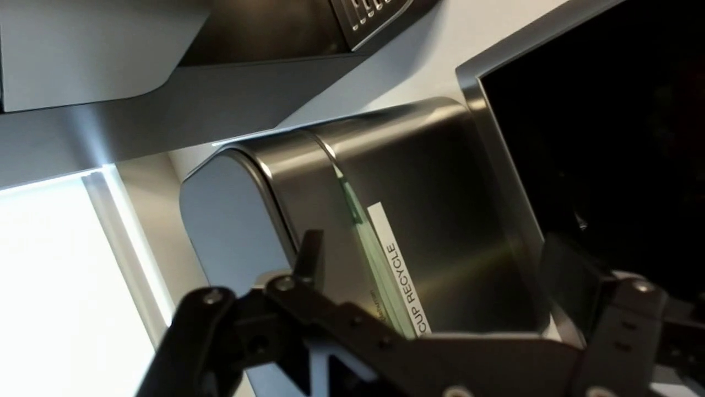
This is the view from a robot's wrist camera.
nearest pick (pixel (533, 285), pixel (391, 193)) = Pixel (391, 193).
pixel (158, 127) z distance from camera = 368 millimeters.
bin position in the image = (441, 181)
